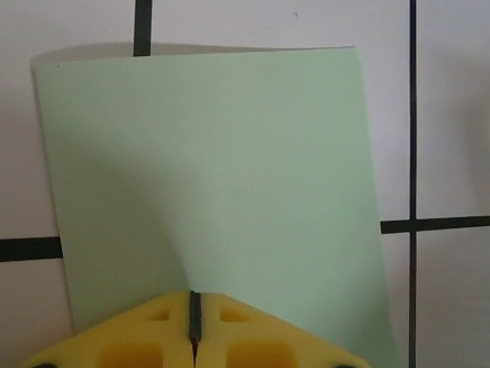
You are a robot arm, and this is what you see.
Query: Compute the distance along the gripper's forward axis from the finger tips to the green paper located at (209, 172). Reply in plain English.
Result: In the gripper's forward direction, the gap from the tips to the green paper located at (209, 172) measures 20 millimetres.
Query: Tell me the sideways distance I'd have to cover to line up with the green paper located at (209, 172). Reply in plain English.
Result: Taken left-right from the claw, the green paper located at (209, 172) is located 3 millimetres to the right.
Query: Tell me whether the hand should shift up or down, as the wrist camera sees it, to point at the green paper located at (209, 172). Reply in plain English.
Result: From the wrist cam's viewpoint, getting the tool on the green paper located at (209, 172) means going up.
